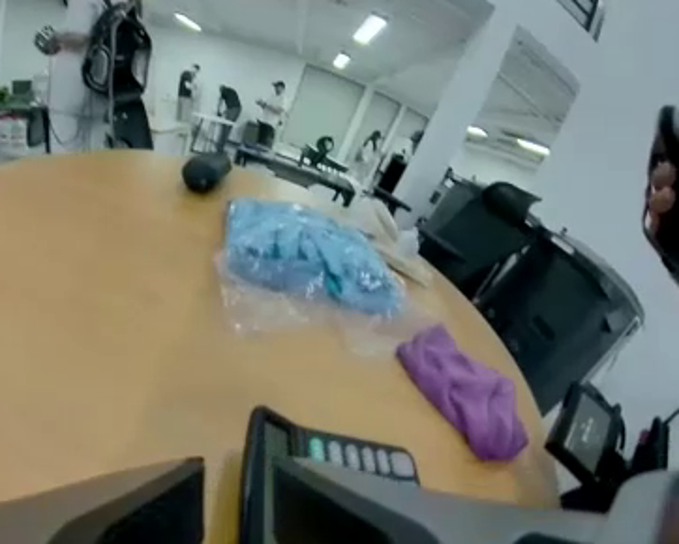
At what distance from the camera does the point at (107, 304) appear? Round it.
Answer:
0.18 meters
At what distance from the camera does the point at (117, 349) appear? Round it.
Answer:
0.15 meters
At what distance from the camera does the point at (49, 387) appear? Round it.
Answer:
0.10 meters
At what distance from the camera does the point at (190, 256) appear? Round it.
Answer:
0.29 meters
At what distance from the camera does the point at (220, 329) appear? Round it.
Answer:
0.22 meters
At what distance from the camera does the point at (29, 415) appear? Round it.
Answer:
0.08 meters
